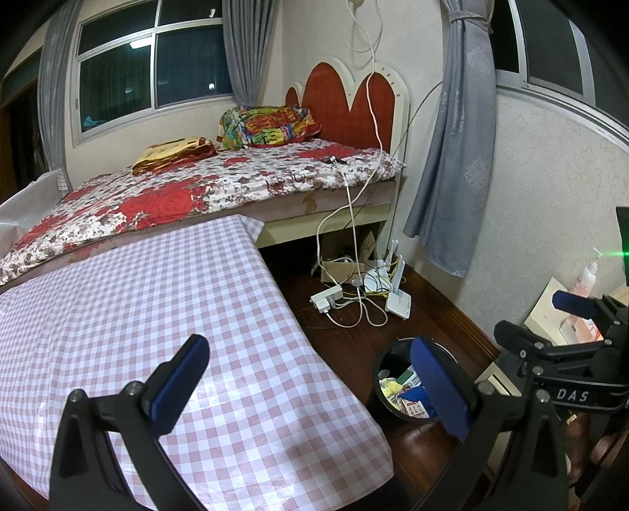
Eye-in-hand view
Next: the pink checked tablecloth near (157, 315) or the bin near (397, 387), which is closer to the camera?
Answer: The pink checked tablecloth.
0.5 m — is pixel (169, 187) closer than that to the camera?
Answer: No.
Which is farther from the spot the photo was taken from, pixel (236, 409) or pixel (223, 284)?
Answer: Pixel (223, 284).
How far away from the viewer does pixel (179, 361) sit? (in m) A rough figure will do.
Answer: 0.08 m.
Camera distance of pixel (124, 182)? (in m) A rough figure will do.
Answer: 0.93 m.
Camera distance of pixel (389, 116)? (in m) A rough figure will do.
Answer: 0.87 m.
